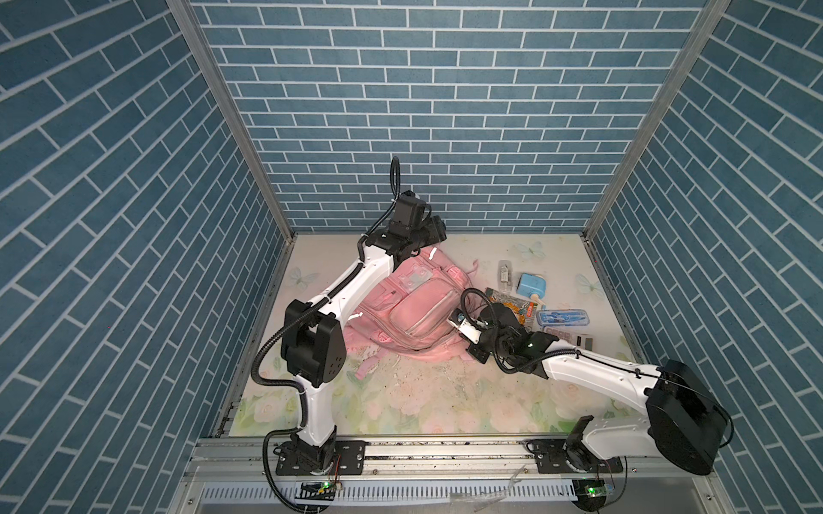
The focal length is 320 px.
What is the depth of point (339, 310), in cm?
51.3
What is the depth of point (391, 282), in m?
1.04
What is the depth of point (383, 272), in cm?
61.6
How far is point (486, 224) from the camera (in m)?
1.25
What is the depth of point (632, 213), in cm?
102.4
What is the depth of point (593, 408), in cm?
83.4
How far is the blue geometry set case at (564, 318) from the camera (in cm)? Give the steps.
Edges: (538, 318), (589, 318)
Actual size ≈ 16.1 cm
Size in the image = 589 - 538 = 51 px
Distance = focal length · actual size / size in the image = 320 · 16.1 / 51 = 101.0 cm
